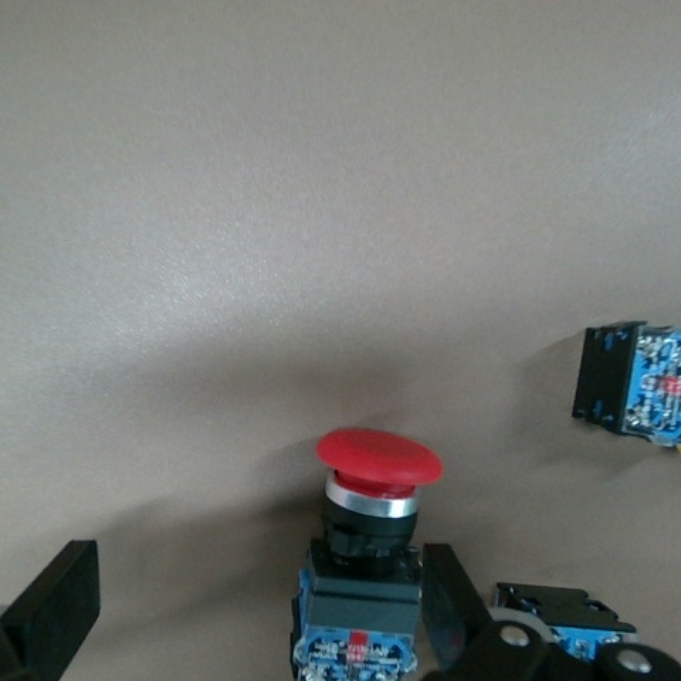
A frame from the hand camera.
**Relative to the gripper's current aim, how far over and up or down is the red-capped button near (371, 569) in cm? Number only. Use signs: + is left and down.**
(-3.3, 0.5)

